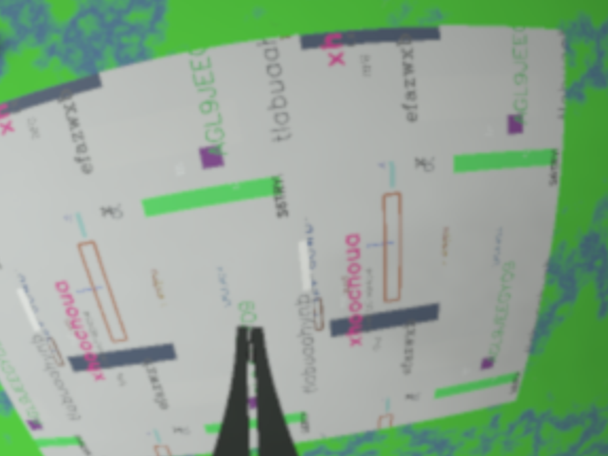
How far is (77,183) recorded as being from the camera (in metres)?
0.177

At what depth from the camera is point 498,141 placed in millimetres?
198

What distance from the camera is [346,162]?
192 mm

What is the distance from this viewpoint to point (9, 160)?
0.167m

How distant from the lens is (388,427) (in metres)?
0.260

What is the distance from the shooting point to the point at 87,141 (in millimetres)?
171

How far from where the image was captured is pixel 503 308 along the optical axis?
0.236 meters

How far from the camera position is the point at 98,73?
6.37 inches

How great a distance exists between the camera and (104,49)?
0.159m
